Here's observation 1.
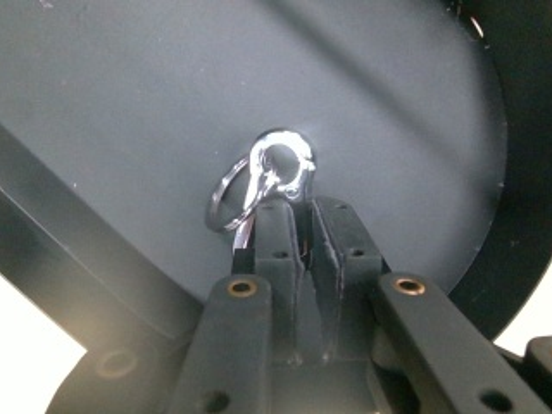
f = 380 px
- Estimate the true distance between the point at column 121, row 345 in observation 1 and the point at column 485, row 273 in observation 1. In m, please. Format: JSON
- {"value_m": 0.112}
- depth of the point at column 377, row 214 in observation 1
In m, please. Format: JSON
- {"value_m": 0.128}
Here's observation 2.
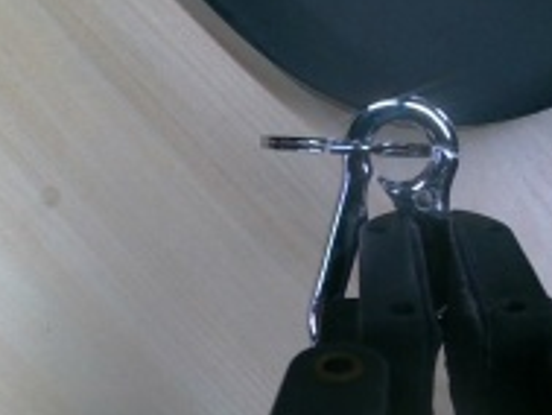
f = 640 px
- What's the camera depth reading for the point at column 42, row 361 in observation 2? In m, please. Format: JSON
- {"value_m": 0.212}
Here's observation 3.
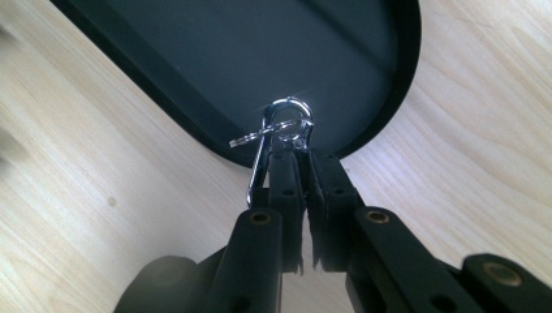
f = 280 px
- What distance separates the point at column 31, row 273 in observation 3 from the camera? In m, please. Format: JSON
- {"value_m": 0.197}
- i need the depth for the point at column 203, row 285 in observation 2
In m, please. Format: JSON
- {"value_m": 0.202}
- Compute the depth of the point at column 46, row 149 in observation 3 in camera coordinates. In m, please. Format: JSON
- {"value_m": 0.193}
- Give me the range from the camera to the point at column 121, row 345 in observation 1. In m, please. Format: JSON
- {"value_m": 0.061}
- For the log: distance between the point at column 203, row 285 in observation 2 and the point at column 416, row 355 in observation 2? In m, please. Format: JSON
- {"value_m": 0.130}
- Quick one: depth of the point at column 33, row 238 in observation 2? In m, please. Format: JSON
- {"value_m": 0.211}
